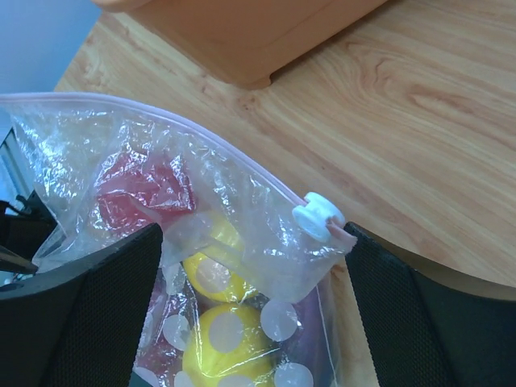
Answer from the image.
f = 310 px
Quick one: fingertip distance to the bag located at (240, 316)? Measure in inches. 3.5 inches from the fingertips.
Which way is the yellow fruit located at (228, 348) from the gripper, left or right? For the yellow fruit located at (228, 348), it's left.
